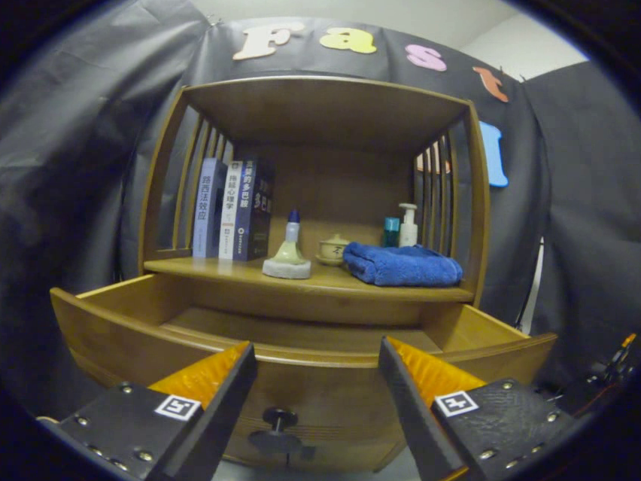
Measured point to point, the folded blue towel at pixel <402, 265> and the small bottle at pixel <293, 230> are 301 mm apart.
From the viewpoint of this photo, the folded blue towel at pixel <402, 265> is 349 mm away.
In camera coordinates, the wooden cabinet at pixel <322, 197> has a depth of 687 mm.
